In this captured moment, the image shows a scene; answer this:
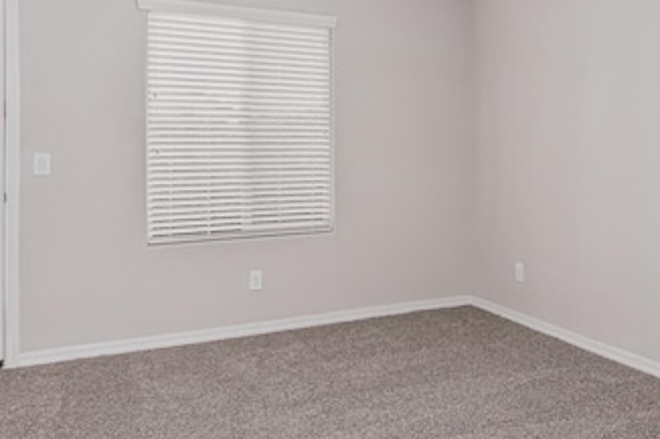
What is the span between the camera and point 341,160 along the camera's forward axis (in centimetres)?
475

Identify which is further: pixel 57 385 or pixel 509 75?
pixel 509 75

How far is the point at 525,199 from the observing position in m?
4.54

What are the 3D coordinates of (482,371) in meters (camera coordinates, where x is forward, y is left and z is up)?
(3.68, -0.84, -0.82)

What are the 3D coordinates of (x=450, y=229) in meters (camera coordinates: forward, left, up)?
(5.14, -0.94, -0.07)

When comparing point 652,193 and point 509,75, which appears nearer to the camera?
point 652,193

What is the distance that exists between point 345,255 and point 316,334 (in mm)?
613

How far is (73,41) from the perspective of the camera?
4042 millimetres

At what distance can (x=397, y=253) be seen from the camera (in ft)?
16.4

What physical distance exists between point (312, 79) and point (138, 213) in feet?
4.68

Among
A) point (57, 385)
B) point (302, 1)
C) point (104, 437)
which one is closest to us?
point (104, 437)

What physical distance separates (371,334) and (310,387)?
37.8 inches

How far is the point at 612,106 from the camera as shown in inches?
146

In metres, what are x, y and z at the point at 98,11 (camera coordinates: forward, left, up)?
(4.08, 1.36, 1.25)

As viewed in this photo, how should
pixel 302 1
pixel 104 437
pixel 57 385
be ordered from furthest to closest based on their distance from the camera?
pixel 302 1 → pixel 57 385 → pixel 104 437

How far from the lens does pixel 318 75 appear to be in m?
4.62

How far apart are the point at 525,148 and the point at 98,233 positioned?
2.78 m

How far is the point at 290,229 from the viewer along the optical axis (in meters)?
4.64

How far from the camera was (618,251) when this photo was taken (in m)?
3.74

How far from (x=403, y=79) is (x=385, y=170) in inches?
27.2

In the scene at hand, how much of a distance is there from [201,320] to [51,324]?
85cm

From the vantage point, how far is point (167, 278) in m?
4.38
